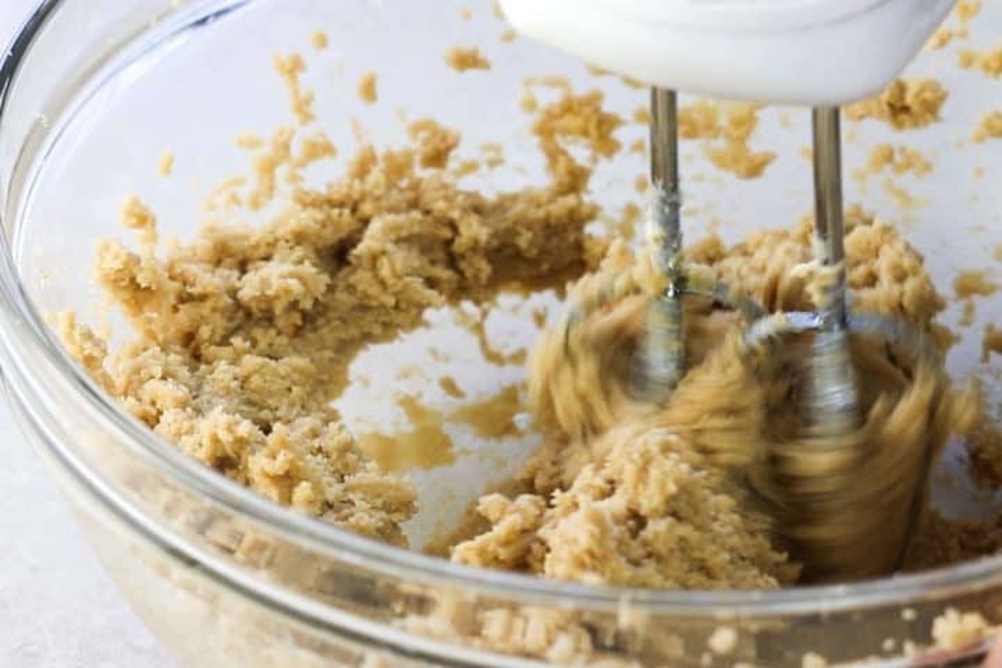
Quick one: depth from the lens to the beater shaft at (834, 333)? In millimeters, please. 684 mm
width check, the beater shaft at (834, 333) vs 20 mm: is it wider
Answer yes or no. no
